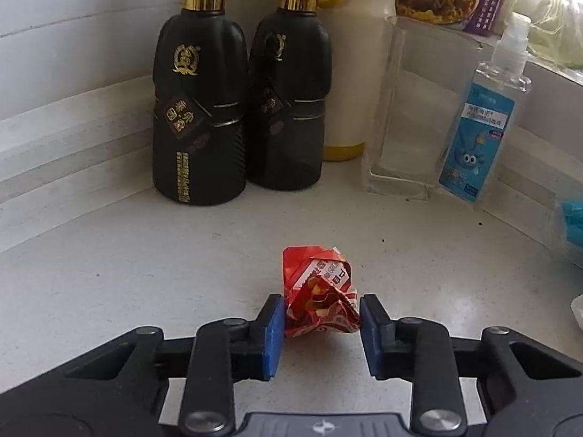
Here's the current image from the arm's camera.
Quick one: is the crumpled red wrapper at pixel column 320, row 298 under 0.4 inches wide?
No
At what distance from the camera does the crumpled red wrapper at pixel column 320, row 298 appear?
131 millimeters
